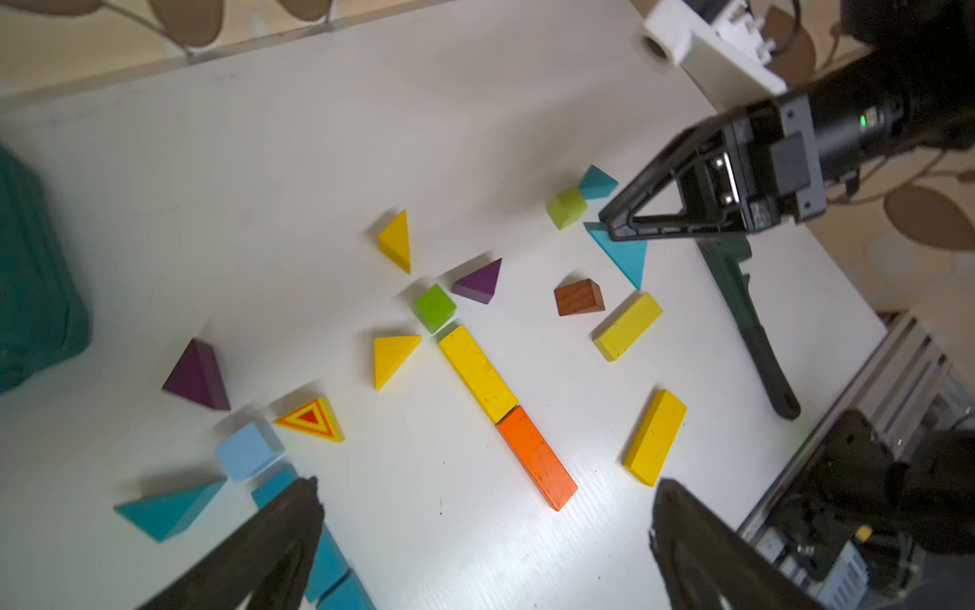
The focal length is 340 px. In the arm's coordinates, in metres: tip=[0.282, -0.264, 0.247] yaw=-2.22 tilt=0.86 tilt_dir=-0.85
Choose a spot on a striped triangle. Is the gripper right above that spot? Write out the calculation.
Striped triangle: pixel (313, 420)
Spot straight below the gripper: (430, 459)
Gap right in the image ≈ -0.097 m
Gap up in the image ≈ 0.030 m
Image right, in the arm's axes = (cos(yaw), sin(yaw)) = (cos(-2.22), sin(-2.22)) = (-0.605, -0.797)
Image up, in the arm's axes = (-sin(yaw), cos(yaw)) = (0.797, -0.605)
Move = gap right * image right + gap up * image up = -0.097 * (-0.605, -0.797) + 0.030 * (0.797, -0.605) = (0.083, 0.059) m
Goal = tip + move = (0.282, -0.264) + (0.083, 0.059) = (0.365, -0.205) m
Distance to move = sqrt(0.083^2 + 0.059^2) = 0.102 m
Lined up (within 0.02 m)? 0.102 >= 0.02, so no
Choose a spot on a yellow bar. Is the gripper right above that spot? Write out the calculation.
Yellow bar: pixel (468, 361)
Spot straight below the gripper: (430, 459)
Gap right in the image ≈ 0.031 m
Gap up in the image ≈ 0.083 m
Image right, in the arm's axes = (cos(yaw), sin(yaw)) = (cos(-2.22), sin(-2.22)) = (-0.605, -0.797)
Image up, in the arm's axes = (-sin(yaw), cos(yaw)) = (0.797, -0.605)
Move = gap right * image right + gap up * image up = 0.031 * (-0.605, -0.797) + 0.083 * (0.797, -0.605) = (0.047, -0.075) m
Goal = tip + move = (0.282, -0.264) + (0.047, -0.075) = (0.329, -0.339) m
Distance to move = sqrt(0.047^2 + (-0.075)^2) = 0.089 m
Lined up (within 0.02 m)? 0.089 >= 0.02, so no
